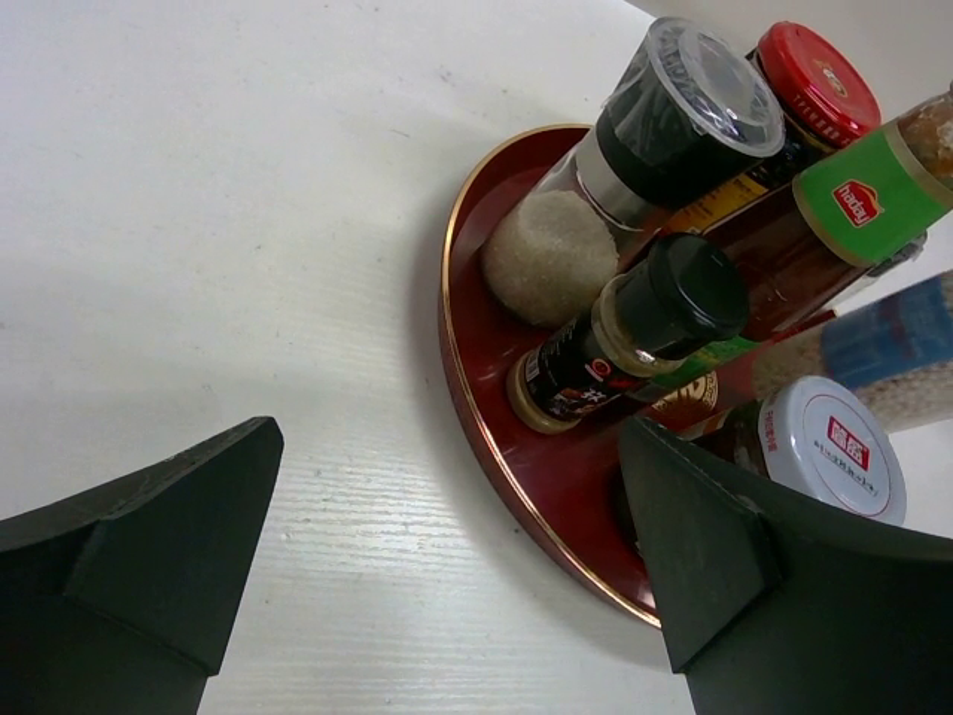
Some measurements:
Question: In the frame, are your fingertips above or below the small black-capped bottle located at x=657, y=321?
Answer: Below

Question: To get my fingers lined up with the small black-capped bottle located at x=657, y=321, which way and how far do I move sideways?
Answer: 6.8 centimeters to the right

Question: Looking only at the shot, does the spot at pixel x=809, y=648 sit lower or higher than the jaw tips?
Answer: Lower

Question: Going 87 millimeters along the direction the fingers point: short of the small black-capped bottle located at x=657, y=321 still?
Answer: No

